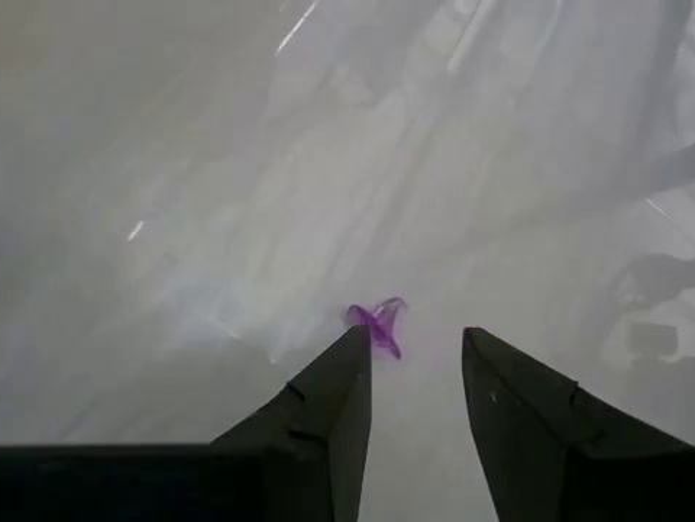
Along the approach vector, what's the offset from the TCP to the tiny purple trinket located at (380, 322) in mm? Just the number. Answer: 52
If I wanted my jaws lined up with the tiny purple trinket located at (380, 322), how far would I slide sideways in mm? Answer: left: 9
